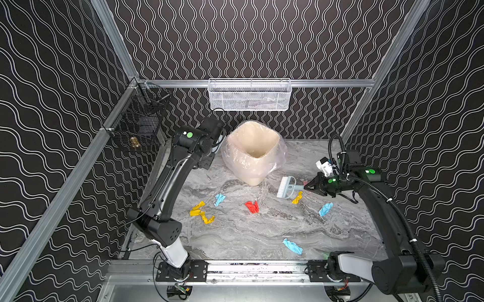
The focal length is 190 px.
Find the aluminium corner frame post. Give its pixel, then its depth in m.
(115, 34), 0.769 m
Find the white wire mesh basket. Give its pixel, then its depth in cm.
(260, 95), 104.1 cm
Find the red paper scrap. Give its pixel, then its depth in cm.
(253, 207), 91.3 cm
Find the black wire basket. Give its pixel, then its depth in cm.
(135, 123), 94.5 cm
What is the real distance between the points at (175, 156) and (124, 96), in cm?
61.0
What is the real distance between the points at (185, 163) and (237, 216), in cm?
53.5
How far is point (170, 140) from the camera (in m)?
1.247
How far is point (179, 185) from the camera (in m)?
0.473
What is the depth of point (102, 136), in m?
0.694
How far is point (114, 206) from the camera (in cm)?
80.7
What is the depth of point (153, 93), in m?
1.013
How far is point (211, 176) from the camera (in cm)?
105.2
